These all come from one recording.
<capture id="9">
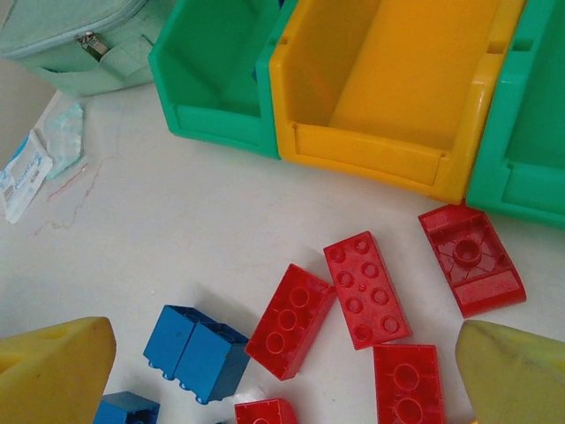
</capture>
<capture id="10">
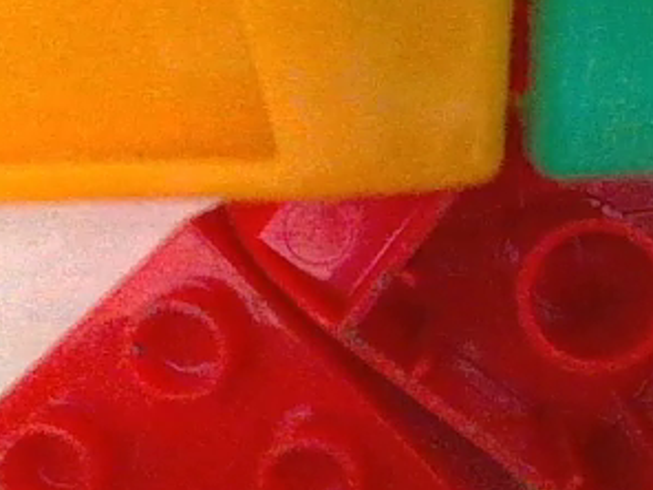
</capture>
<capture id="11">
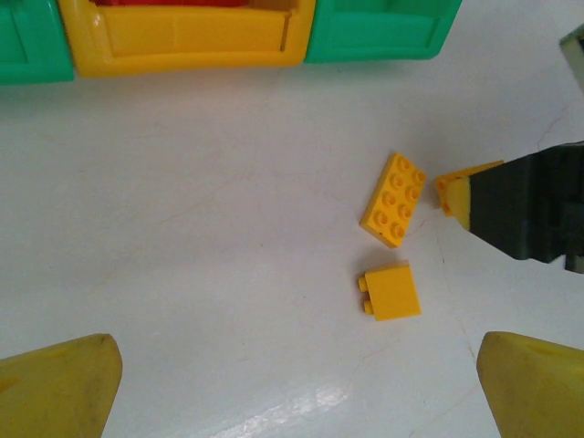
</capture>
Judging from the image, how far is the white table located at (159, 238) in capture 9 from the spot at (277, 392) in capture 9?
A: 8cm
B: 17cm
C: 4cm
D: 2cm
B

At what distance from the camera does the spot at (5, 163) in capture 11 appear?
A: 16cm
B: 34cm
A

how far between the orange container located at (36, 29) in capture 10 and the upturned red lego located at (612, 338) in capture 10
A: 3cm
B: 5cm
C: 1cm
B

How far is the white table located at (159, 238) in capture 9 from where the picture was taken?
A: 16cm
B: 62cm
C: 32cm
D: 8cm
C

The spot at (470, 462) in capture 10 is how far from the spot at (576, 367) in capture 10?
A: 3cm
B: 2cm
B

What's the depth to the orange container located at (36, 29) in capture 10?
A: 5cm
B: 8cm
A

